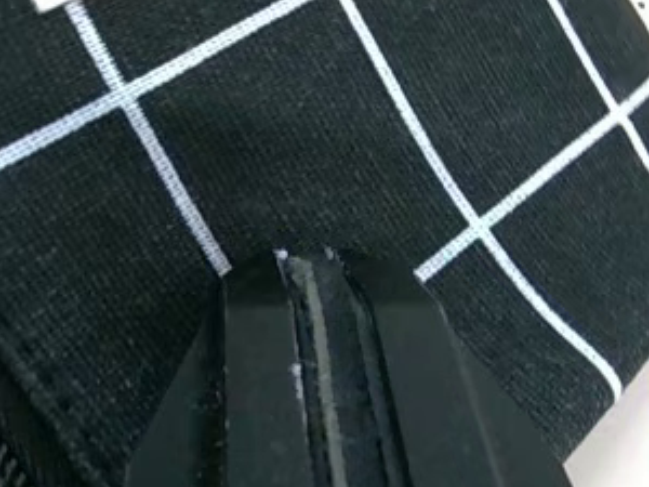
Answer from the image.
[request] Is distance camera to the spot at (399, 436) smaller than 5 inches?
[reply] Yes.
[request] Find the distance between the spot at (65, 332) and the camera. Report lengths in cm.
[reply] Close to 8.6 centimeters.
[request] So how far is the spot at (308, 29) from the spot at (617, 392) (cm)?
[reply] Looks like 6.7 centimeters.
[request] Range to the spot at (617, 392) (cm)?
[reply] Approximately 12.6 centimeters.
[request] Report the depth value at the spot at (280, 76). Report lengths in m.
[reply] 0.109 meters.
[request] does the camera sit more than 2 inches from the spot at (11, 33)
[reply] Yes.
